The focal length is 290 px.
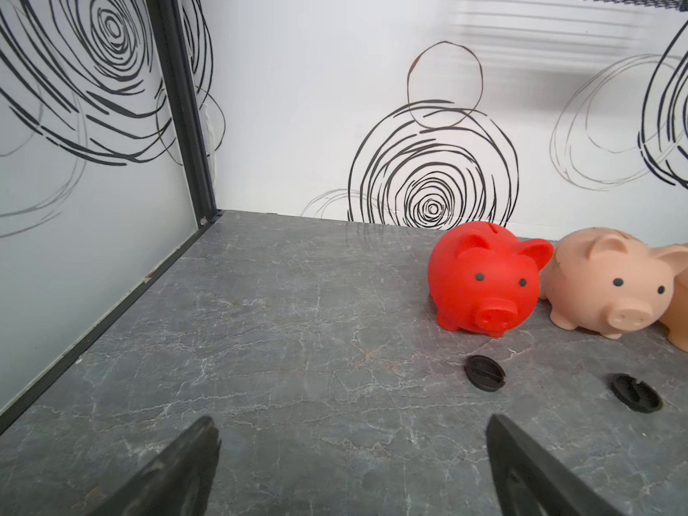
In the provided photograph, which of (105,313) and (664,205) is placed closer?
(105,313)

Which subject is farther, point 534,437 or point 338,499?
point 534,437

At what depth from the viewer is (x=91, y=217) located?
1.111 ft

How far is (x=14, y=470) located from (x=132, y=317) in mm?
135

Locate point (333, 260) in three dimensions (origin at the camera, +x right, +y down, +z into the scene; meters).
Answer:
(-0.015, 0.004, 0.418)

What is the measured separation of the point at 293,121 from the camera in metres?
0.512

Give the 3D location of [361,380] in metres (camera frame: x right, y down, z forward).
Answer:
(0.016, 0.104, 0.260)

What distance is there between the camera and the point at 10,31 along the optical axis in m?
0.259

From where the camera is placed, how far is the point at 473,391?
25.5cm

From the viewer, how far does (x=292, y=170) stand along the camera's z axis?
550mm

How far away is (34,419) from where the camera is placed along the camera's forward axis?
0.221 metres

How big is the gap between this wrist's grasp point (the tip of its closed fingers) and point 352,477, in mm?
137

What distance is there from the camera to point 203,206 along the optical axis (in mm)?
550

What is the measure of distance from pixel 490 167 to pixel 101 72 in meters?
0.576

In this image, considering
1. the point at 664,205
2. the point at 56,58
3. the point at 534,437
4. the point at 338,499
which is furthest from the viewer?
the point at 664,205

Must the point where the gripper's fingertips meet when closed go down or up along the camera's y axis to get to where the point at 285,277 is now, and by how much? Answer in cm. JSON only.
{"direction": "up", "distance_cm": 2.7}

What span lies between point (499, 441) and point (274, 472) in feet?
0.559

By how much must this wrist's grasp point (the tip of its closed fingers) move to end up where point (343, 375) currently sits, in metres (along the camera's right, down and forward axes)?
(-0.003, 0.049, 0.168)

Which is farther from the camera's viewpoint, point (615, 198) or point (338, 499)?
point (615, 198)

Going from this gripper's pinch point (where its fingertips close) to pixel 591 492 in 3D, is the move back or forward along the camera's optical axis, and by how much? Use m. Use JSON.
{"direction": "back", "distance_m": 0.035}

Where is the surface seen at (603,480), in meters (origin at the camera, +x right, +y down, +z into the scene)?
(0.187, 0.150, 0.202)

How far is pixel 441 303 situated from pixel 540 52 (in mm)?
410

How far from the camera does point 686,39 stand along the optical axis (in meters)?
0.405

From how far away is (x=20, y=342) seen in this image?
26.9 centimetres

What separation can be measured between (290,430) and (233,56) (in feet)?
1.700

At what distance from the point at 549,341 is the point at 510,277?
0.117 m

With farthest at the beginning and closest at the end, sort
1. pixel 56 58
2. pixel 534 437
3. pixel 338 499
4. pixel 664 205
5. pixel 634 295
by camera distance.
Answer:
pixel 664 205
pixel 56 58
pixel 634 295
pixel 534 437
pixel 338 499
